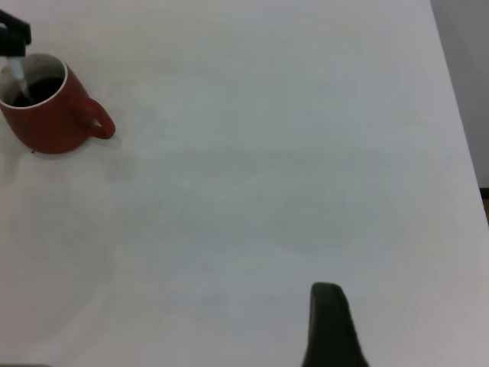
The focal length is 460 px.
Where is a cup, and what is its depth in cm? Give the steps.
Pixel: (50, 126)
Edge pixels: (17, 135), (80, 82)
Size in pixels = √((80 − 17)² + (135 − 82)²) = 82 px
Physical size ≈ 9.1 cm
Depth = focal length × physical size ÷ size in pixels = 460 × 9.1 ÷ 82 = 51.0 cm
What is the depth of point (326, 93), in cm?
59.5
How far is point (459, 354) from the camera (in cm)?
44.6
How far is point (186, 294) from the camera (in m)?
0.471
